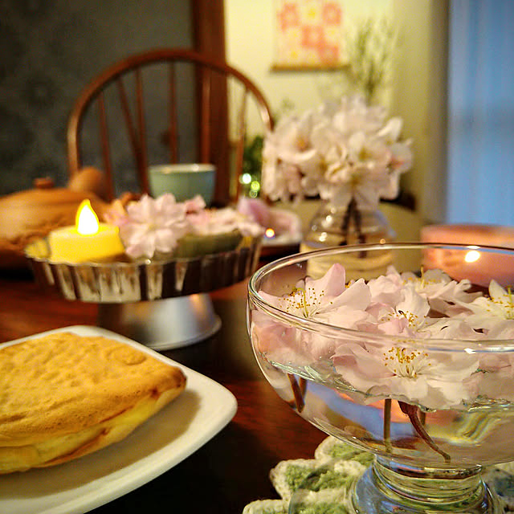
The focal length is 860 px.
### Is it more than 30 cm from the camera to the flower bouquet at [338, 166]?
Yes.

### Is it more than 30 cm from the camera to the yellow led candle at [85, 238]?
Yes.

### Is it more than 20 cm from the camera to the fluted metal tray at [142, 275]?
Yes.

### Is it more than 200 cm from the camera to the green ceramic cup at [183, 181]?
No.

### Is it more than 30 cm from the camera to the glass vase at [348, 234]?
Yes.

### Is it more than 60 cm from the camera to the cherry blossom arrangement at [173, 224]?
No.

